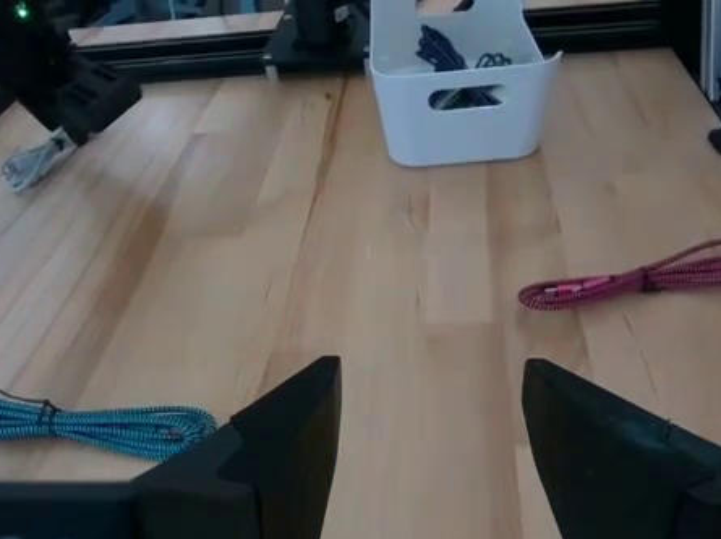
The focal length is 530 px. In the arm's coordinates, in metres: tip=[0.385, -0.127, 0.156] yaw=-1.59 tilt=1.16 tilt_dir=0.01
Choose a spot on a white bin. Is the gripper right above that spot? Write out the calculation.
White bin: pixel (451, 136)
Going straight down, the gripper lands: below the image
Gap right in the image ≈ 0.027 m
Gap up in the image ≈ 0.319 m
Image right, in the arm's axes = (cos(yaw), sin(yaw)) = (cos(-1.59), sin(-1.59)) = (-0.019, -1.000)
Image up, in the arm's axes = (-sin(yaw), cos(yaw)) = (1.000, -0.019)
Move = gap right × image right + gap up × image up = 0.027 × (-0.019, -1.000) + 0.319 × (1.000, -0.019) = (0.318, -0.033) m
Goal = tip + move = (0.385, -0.127) + (0.318, -0.033) = (0.703, -0.160) m
Length of the move = √(0.318² + (-0.033)²) = 0.320 m
Lined up (within 0.02 m)? 0.320 ≥ 0.02, so no
